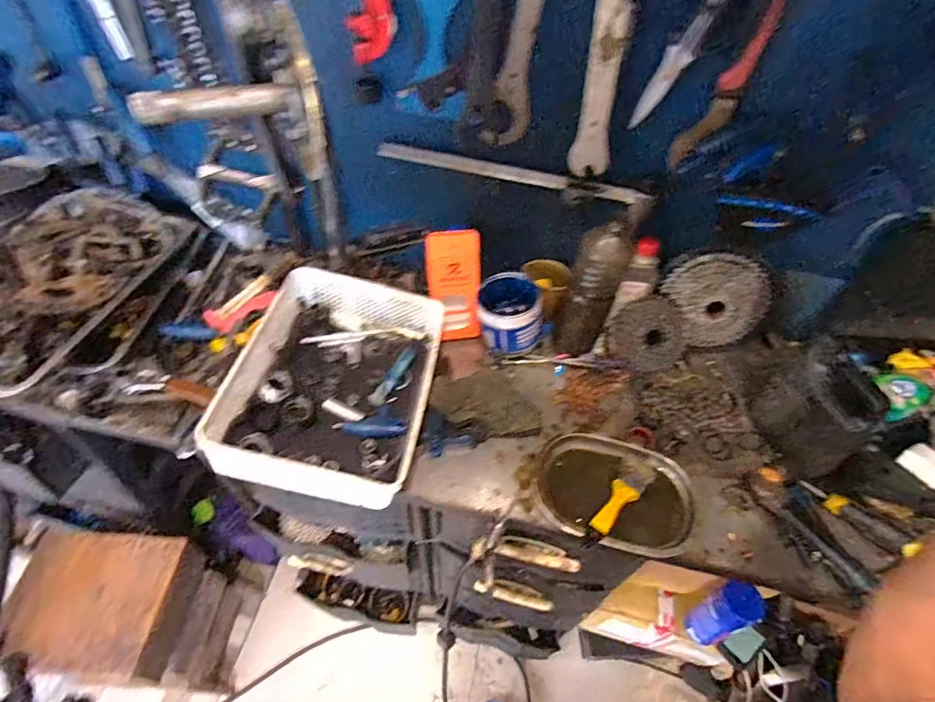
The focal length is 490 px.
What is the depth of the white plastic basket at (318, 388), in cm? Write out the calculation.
Edges: (345, 274), (292, 493)
Real size ≈ 32.4 cm
Size in the image = √((345 − 292)² + (493 − 274)²) = 225 px
Distance from the camera = focal length × real size / size in the image = 490 × 32.4 / 225 = 70.6 cm
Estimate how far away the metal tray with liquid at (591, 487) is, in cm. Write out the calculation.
Edges: (534, 470), (694, 516)
Real size ≈ 23.1 cm
Size in the image = √((694 − 534)² + (516 − 470)²) = 166 px
Distance from the camera = focal length × real size / size in the image = 490 × 23.1 / 166 = 68.2 cm
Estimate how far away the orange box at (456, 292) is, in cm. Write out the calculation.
Edges: (451, 230), (454, 340)
Real size ≈ 18.0 cm
Size in the image = √((454 − 451)² + (340 − 230)²) = 110 px
Distance from the camera = focal length × real size / size in the image = 490 × 18.0 / 110 = 80.2 cm
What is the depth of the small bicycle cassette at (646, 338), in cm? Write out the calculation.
Edges: (605, 337), (686, 337)
Real size ≈ 13.2 cm
Size in the image = 686 − 605 = 81 px
Distance from the camera = focal length × real size / size in the image = 490 × 13.2 / 81 = 79.9 cm
